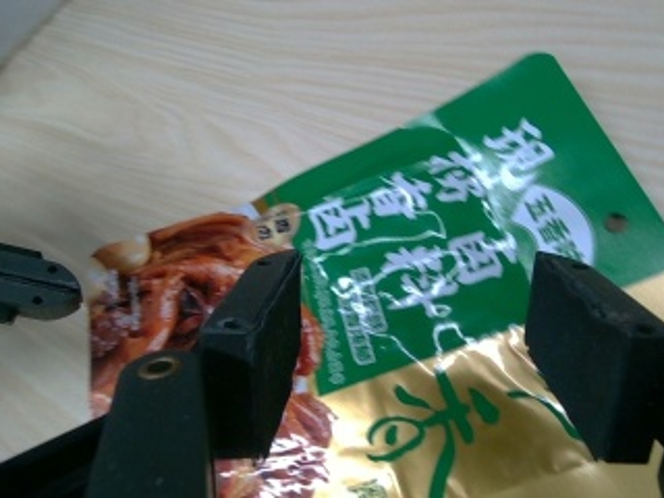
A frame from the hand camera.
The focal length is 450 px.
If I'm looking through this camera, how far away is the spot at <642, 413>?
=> Maybe 2.6 inches.
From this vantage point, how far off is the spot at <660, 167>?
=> Somewhere near 6.5 inches.
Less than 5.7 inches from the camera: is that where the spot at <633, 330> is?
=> Yes.
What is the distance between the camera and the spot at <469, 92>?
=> 7.6 inches.
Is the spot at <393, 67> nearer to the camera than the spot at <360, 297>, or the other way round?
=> The spot at <360, 297> sits closer.
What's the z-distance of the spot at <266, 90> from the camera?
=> The spot at <266, 90> sits about 9.9 inches away.
